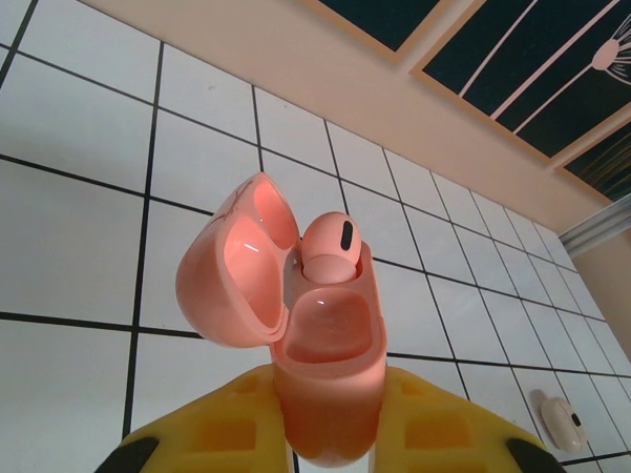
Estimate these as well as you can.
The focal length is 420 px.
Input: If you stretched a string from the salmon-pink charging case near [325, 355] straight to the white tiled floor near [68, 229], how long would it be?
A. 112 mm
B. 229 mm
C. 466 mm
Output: B.
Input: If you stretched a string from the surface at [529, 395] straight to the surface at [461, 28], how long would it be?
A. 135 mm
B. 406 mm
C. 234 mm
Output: B.
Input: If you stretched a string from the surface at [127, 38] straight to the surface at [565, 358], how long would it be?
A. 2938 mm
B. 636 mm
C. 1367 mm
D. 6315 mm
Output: B.
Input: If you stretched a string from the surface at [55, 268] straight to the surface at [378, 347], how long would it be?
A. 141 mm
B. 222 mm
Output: B.
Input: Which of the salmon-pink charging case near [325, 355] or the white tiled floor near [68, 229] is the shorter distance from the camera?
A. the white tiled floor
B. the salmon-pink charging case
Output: B.
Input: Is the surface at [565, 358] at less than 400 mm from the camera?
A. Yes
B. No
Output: B.
